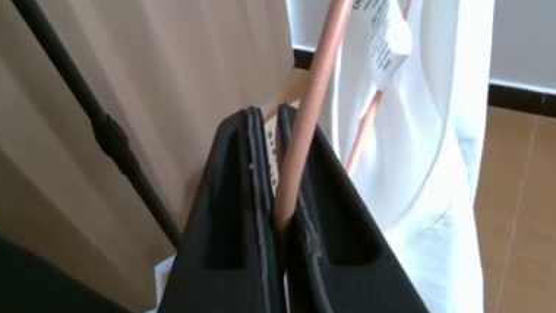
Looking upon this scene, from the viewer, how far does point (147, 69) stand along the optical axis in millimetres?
934

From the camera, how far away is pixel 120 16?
82.2 centimetres

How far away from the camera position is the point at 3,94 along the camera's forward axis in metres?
0.68

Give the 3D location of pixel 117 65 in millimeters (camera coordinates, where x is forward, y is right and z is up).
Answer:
(854, -299, 172)

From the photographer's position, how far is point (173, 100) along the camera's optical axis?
41.34 inches

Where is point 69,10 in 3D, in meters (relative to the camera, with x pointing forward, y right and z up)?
(0.722, -0.335, 0.234)

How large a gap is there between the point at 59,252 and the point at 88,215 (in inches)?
3.56

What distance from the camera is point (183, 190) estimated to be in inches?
47.89

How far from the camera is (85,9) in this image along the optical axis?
0.75m

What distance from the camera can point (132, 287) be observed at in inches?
46.25

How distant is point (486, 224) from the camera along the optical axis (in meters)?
1.29

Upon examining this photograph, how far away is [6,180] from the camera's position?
738 millimetres

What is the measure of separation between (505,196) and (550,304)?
0.988ft

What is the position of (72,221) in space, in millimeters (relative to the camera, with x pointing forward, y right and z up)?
(900, -406, -128)
